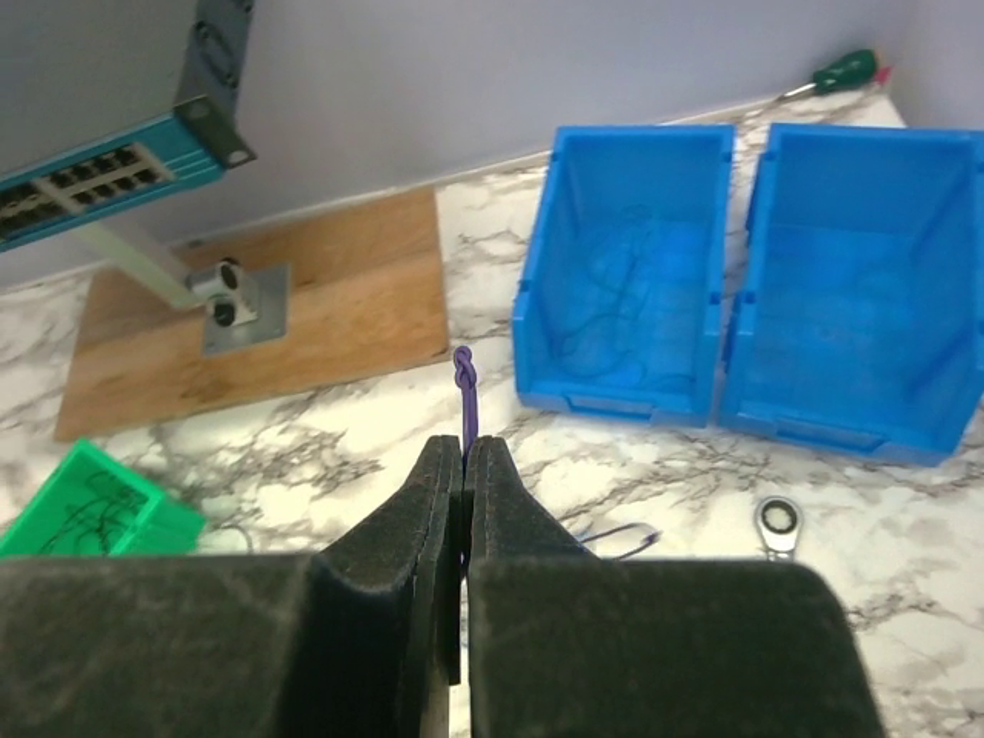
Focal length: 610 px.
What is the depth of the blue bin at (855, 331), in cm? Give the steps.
Real span ~ 24.7 cm
Edges: (848, 450), (872, 130)
Span in pixels = sqrt((872 - 848)**2 + (450 - 130)**2) = 321 px
Depth = focal length * real span / span in pixels = 610 * 24.7 / 321 = 46.9 cm
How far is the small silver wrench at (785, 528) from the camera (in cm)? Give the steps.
Real span ~ 3.0 cm
Edges: (758, 528), (800, 528)
Span in pixels = 800 - 758 = 42 px
Depth = focal length * real span / span in pixels = 610 * 3.0 / 42 = 43.6 cm
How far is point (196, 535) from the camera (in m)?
0.552
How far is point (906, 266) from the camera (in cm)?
52.0
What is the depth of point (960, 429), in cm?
39.2
